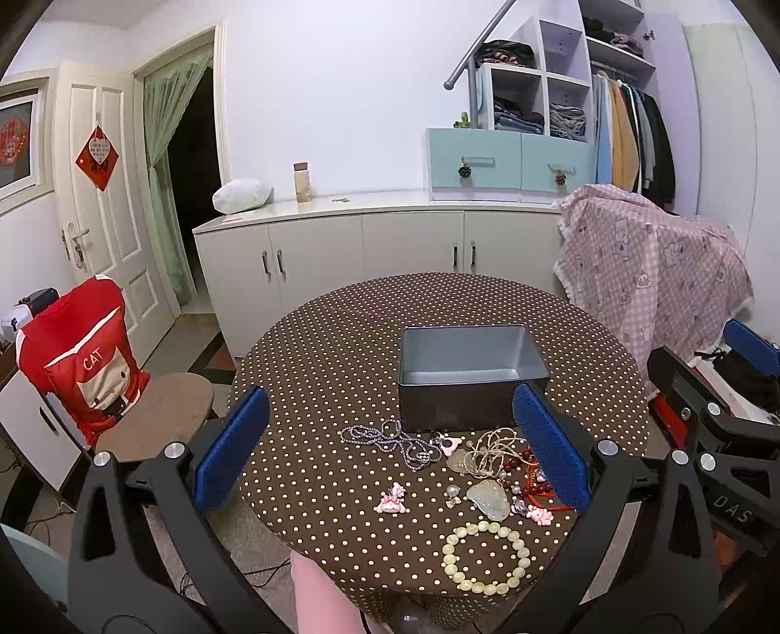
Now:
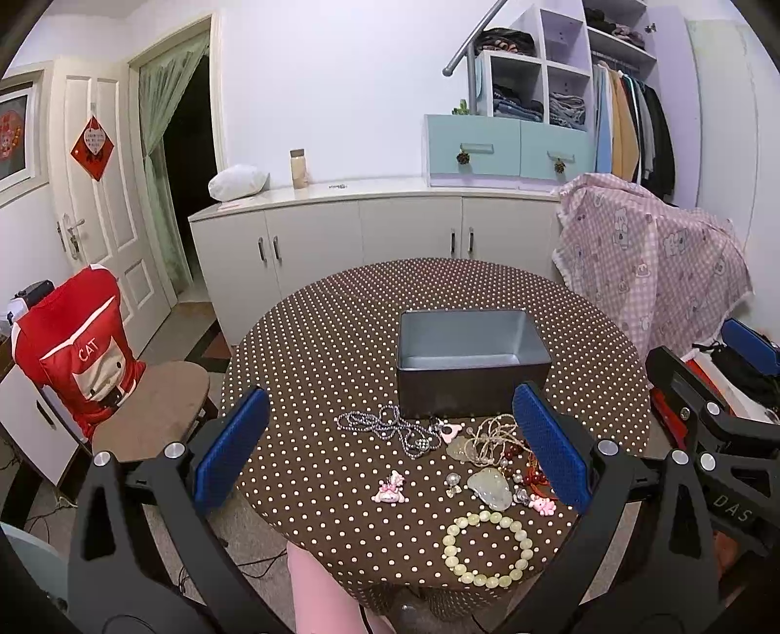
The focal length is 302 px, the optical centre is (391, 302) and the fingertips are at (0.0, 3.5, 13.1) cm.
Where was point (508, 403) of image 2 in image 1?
[508, 412]
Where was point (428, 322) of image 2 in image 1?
[429, 338]
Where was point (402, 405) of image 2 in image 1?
[404, 419]
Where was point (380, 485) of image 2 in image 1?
[382, 496]
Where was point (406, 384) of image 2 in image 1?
[407, 399]
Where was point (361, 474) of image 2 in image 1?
[364, 485]
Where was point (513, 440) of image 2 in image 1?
[512, 453]
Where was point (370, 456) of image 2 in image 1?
[372, 468]
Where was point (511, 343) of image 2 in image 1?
[510, 358]
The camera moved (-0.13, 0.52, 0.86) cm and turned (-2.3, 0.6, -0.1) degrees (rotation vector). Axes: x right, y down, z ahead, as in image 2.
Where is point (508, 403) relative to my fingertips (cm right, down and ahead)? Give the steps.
Match in image 1: (508, 412)
Lens distortion: too large to triangulate
Depth ≈ 25.8 cm
Right of the camera ≈ 11.0 cm
Down from the camera ≈ 9.5 cm
From the fingertips = (right, down, depth) − fingertips = (11.0, 9.5, 25.8) − (0.0, 3.5, 13.1) = (11.0, 6.0, 12.7) cm
Is that point where the fingertips would close? no
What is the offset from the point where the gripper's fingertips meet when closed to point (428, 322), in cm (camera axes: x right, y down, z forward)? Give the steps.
Match in image 1: (429, 338)
Lens distortion: small
With the camera's turn undone = (429, 338) rotated by (2.3, -0.6, 0.1) degrees = (426, 326)
Disparity in y = 326 − 322 = 4 px, too small to triangulate
Depth ≈ 32.3 cm
Right of the camera = (x − centre x) × depth / focal length = (428 − 391) × 32.3 / 302 = 4.0 cm
Down from the camera = (y − centre y) × depth / focal length = (322 − 302) × 32.3 / 302 = 2.1 cm
From the fingertips = (right, down, depth) − fingertips = (4.0, 2.1, 32.3) − (0.0, 3.5, 13.1) = (4.0, -1.4, 19.2) cm
Is that point where the fingertips would close? no
